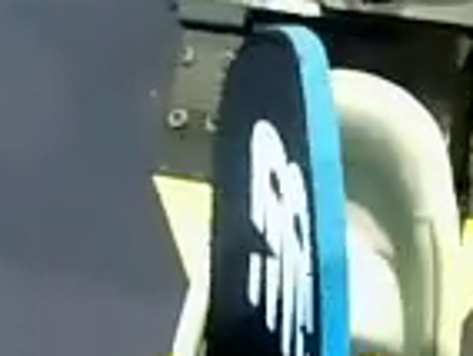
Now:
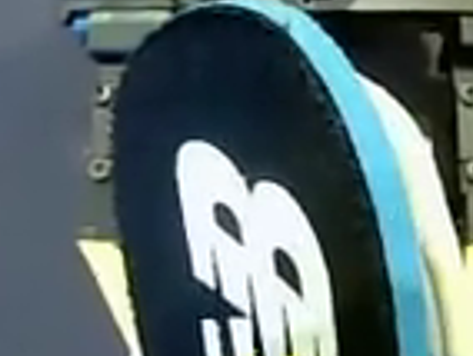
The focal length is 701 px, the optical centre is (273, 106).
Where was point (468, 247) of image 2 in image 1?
[466, 222]
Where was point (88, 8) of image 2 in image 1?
out of view
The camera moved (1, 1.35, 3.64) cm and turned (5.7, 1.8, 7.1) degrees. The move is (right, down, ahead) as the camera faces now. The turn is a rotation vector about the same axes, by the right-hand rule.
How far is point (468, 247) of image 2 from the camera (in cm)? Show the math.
Match in image 1: (466, 222)
Lens distortion: too large to triangulate
Estimated depth ≈ 16.5 cm
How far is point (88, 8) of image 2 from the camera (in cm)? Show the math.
Match in image 1: out of view, so can't triangulate
Estimated depth ≈ 18.9 cm
